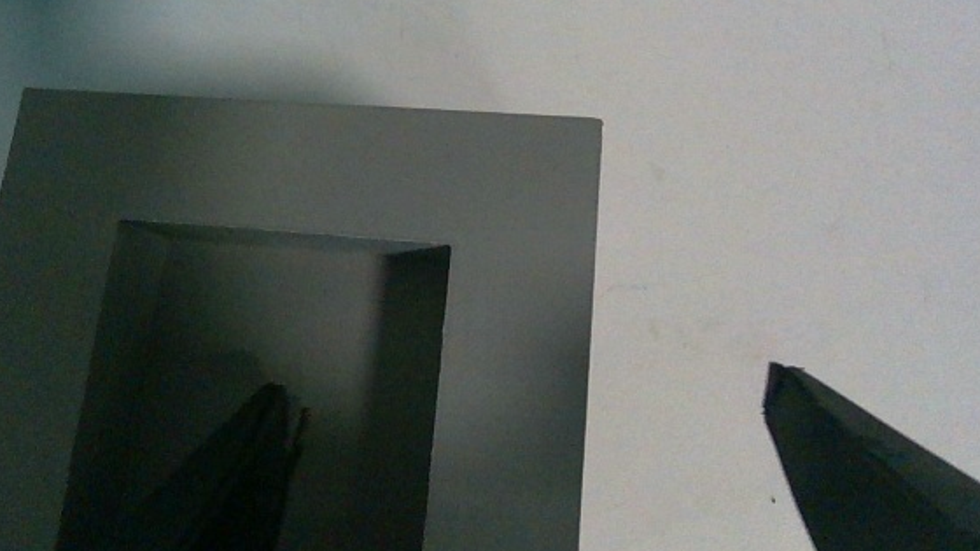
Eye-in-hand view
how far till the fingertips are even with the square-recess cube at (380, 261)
1.7 centimetres
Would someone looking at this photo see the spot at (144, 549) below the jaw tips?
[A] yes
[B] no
[A]
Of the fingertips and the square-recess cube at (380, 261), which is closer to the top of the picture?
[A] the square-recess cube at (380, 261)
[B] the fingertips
[A]
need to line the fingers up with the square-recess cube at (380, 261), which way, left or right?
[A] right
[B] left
[B]
